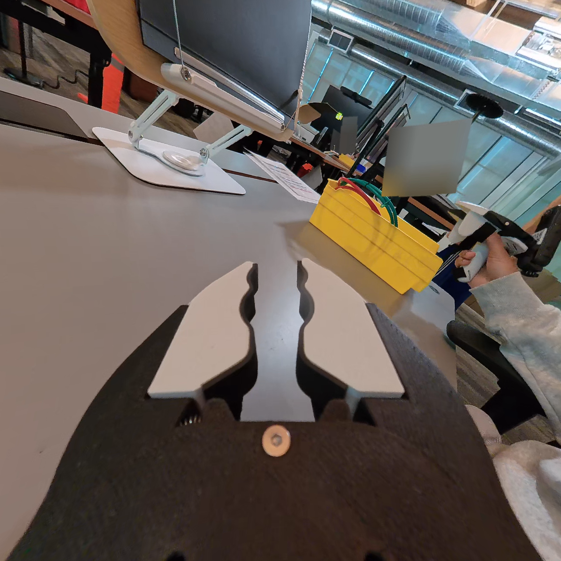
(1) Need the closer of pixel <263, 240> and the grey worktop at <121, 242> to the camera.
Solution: The grey worktop at <121, 242>, by the look of it.
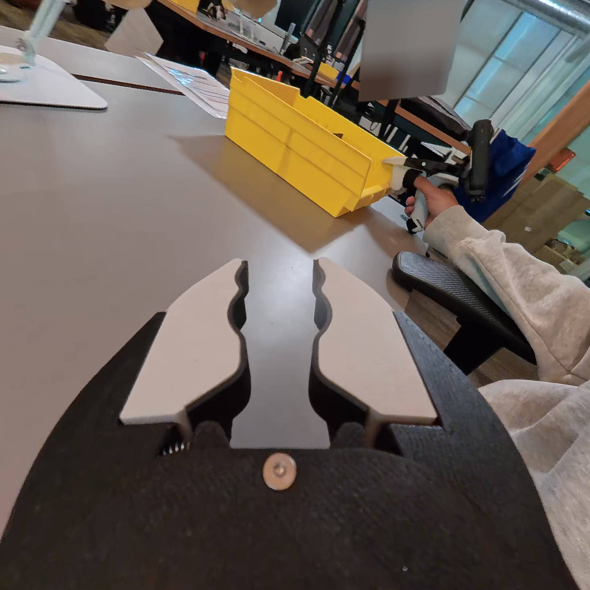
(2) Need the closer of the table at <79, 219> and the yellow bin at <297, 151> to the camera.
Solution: The table, by the look of it.
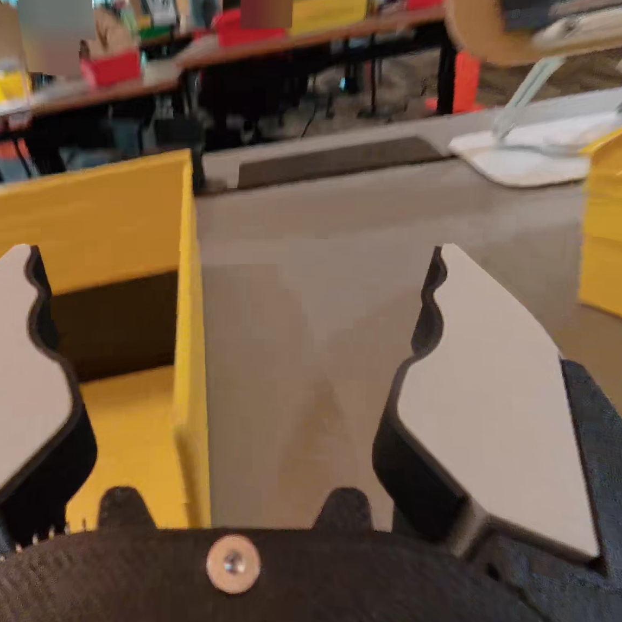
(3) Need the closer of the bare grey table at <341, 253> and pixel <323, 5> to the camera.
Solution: The bare grey table at <341, 253>, by the look of it.
